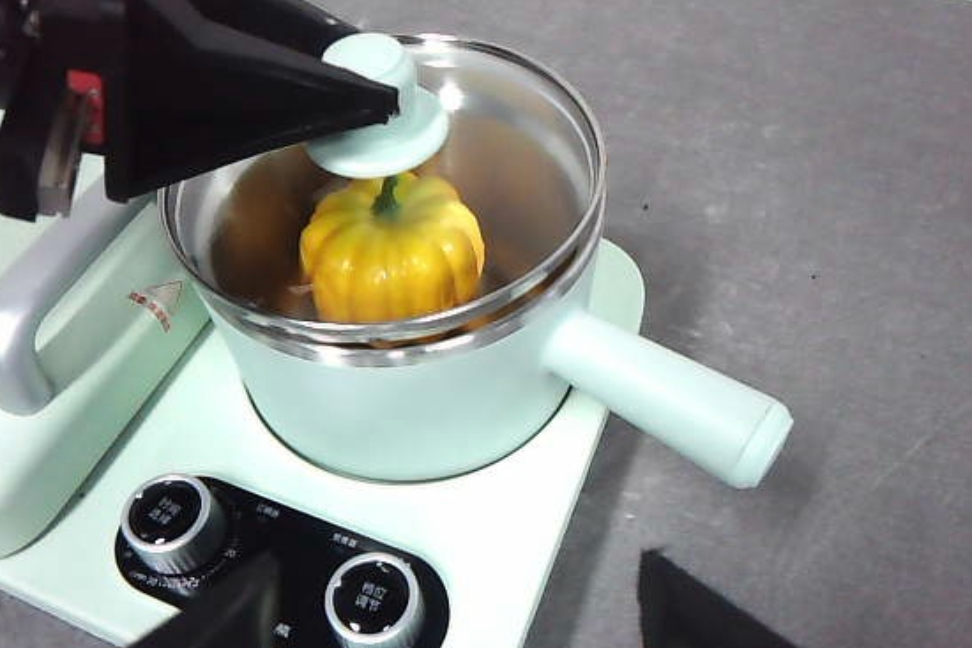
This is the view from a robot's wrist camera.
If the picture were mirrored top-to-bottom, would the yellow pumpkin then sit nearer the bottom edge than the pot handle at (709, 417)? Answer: yes
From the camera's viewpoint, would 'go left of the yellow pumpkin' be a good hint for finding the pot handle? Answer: no
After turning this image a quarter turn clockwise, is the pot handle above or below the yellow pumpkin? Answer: below
